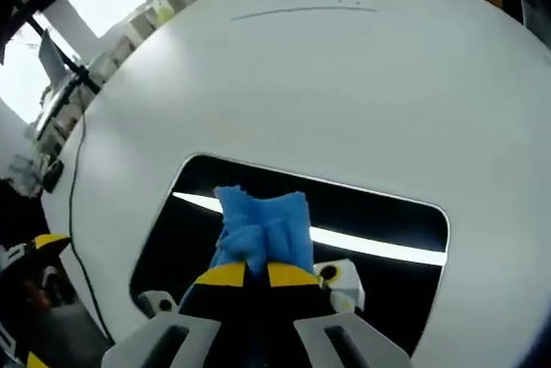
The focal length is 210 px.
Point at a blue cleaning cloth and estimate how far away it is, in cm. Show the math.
Location: (265, 231)
Opposite edges: (224, 228), (309, 234)
Apparent size = sqrt((309 - 224)^2 + (234 - 228)^2) = 85 px
Physical size ≈ 4.9 cm
Distance from the camera = focal length * physical size / apparent size = 210 * 4.9 / 85 = 12.1 cm
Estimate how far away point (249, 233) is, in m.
0.11
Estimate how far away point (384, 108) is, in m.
0.15
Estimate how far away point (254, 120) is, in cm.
20.0
